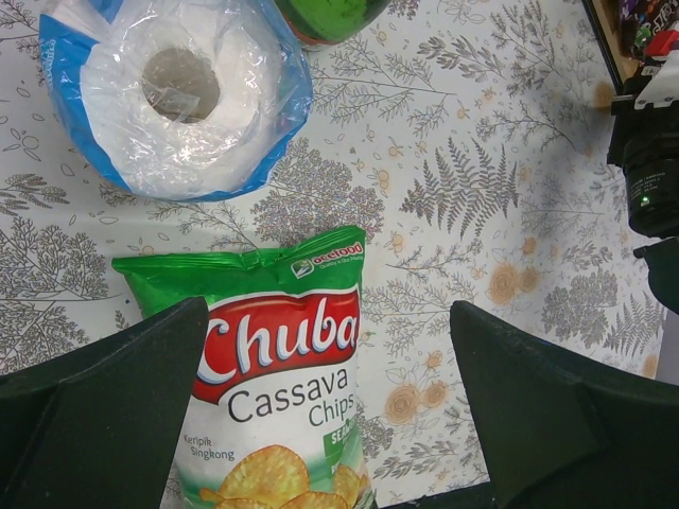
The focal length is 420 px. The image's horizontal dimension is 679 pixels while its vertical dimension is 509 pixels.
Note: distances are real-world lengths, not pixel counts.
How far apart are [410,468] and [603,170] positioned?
0.425m

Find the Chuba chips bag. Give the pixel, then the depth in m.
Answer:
(281, 362), 0.257 m

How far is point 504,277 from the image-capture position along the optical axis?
0.456 meters

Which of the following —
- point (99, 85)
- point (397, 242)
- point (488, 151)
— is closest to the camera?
point (99, 85)

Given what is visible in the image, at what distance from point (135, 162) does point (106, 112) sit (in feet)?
0.070

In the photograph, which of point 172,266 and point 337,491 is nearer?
point 172,266

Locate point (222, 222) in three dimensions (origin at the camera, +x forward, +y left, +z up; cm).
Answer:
(31.1, 8.1, 2.7)

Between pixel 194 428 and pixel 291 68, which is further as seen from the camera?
pixel 194 428

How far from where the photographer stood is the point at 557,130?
466mm

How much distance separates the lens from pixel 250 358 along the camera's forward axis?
25.0 centimetres

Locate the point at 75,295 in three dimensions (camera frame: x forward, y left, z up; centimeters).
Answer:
(27.3, 16.9, -2.4)

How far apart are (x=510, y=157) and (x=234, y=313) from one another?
34.1 cm

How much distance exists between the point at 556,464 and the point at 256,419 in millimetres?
199

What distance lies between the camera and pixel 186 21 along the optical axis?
0.571ft

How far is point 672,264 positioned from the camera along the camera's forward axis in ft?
1.137

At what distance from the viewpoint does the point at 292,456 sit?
259mm

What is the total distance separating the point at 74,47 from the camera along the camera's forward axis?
0.522 ft

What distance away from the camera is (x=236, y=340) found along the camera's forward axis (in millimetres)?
248
